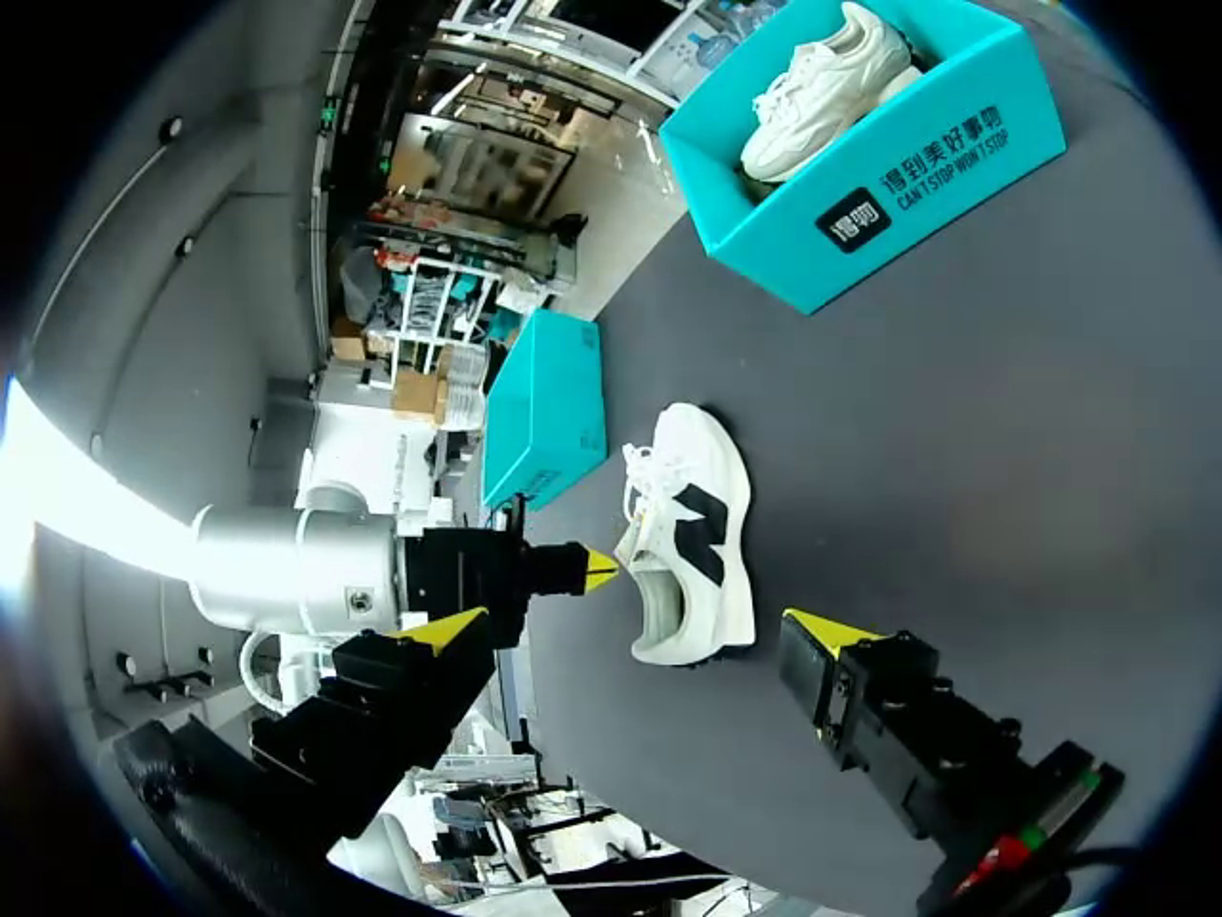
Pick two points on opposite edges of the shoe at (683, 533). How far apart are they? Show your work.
Real size ≈ 12.3 cm
Endpoints: (622, 536), (741, 532)
Apparent size = √((741 - 622)² + (536 - 532)²) = 119 px
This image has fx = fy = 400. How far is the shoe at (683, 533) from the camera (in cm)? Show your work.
Depth = focal length · real size / apparent size = 400 · 12.3 / 119 = 41.3 cm
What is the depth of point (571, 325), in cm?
74.2
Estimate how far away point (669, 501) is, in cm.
40.3
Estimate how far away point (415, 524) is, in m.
3.72
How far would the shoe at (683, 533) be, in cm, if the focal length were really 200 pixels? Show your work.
Depth = focal length · real size / apparent size = 200 · 12.3 / 119 = 20.7 cm
